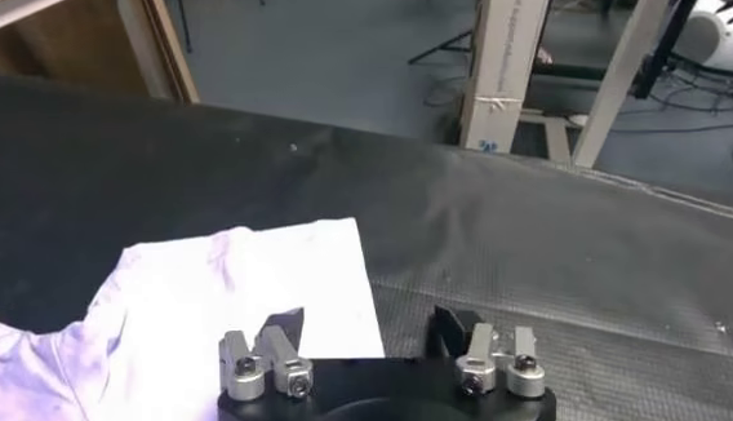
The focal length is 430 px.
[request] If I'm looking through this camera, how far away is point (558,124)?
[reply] 172.4cm
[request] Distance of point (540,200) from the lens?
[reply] 29.5cm
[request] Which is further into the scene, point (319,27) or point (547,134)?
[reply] Point (319,27)
